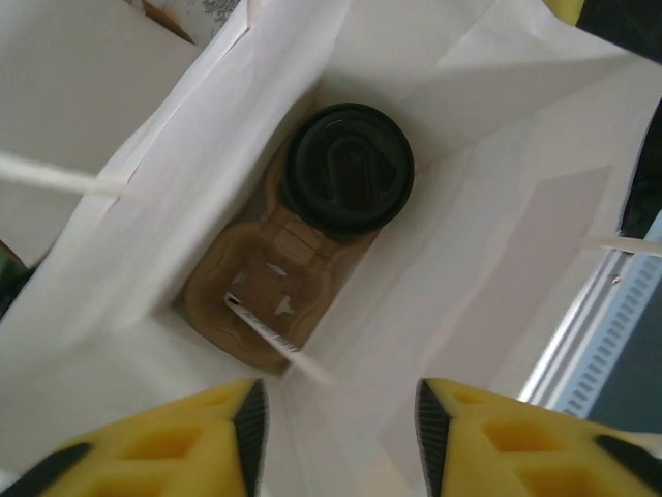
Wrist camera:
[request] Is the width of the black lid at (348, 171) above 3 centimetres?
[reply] yes
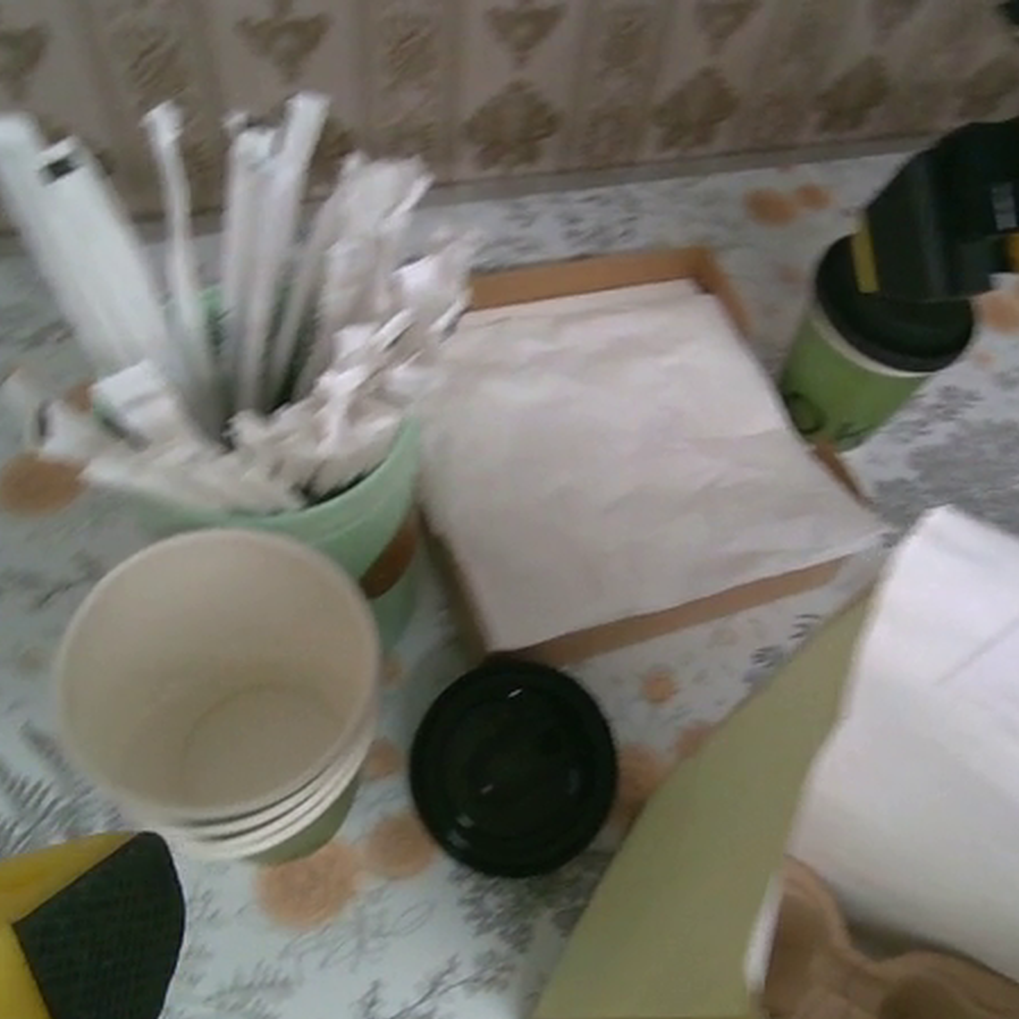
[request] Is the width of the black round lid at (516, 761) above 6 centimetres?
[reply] yes
